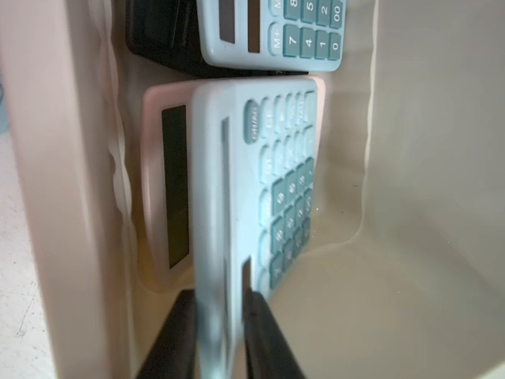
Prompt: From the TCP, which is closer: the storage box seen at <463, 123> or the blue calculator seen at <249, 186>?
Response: The blue calculator

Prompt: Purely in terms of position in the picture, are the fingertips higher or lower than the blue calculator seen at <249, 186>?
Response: Lower

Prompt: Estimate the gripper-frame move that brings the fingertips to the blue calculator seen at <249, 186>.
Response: 13 mm right / 27 mm up / 30 mm forward

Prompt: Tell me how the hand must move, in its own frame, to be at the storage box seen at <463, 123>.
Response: 148 mm right / 28 mm up / 93 mm forward

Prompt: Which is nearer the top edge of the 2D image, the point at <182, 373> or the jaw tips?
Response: The jaw tips

